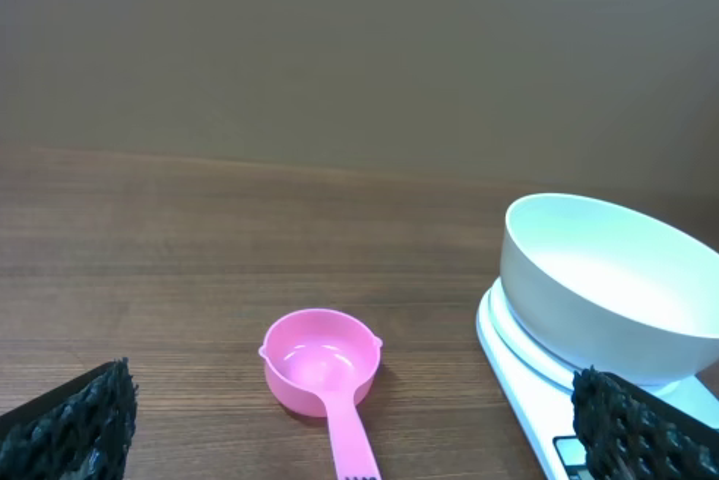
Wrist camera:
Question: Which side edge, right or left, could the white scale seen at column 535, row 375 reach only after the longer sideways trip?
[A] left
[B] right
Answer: [A]

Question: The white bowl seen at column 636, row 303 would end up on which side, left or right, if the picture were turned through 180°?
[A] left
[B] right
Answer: [A]

